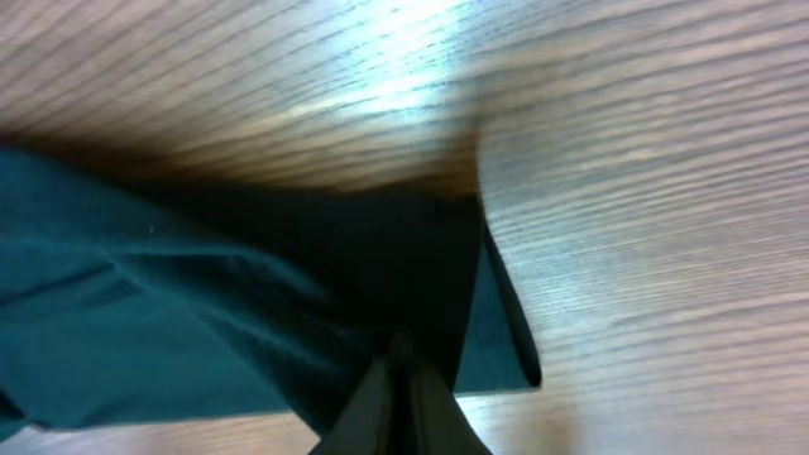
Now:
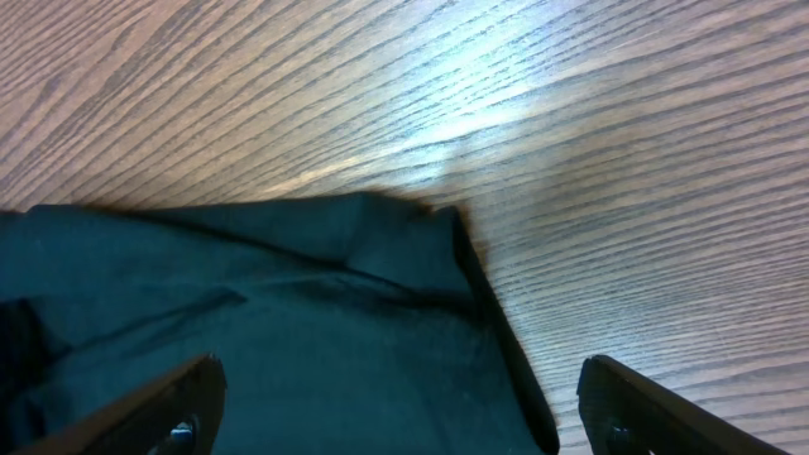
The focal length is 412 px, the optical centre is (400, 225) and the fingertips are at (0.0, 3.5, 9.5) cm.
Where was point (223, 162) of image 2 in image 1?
[195, 89]
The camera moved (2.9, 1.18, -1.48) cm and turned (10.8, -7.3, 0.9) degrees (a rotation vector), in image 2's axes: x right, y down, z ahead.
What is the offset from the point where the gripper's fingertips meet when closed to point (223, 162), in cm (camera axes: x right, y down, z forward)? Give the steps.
Match in image 1: (195, 89)
Lens distortion: small
Corrected for the turn = (195, 89) rotated by (-10.8, 7.3, -0.9) degrees = (262, 178)
Parallax in x = 262 − 223 = 39 px
Pixels from centre = 262 − 400 = -138 px
Depth = (focal length × move right − pixels from centre × move ahead) ÷ parallax = (412 × 2.9 − (-138) × (-1.48)) ÷ 39 = (1194.8 − 204.24) ÷ 39 = 990.56 ÷ 39 = 25.4 cm
Right of the camera = (x − centre x) × depth ÷ focal length = (223 − 400) × 25.4 ÷ 412 = -10.9 cm
Down from the camera = (y − centre y) × depth ÷ focal length = (162 − 225) × 25.4 ÷ 412 = -3.9 cm
Offset = (right, down, depth) − fingertips = (-10.9, -3.9, 25.4) − (0.0, 3.5, 9.5) = (-10.9, -7.4, 15.9) cm
Would closing now pinch that exact spot? no
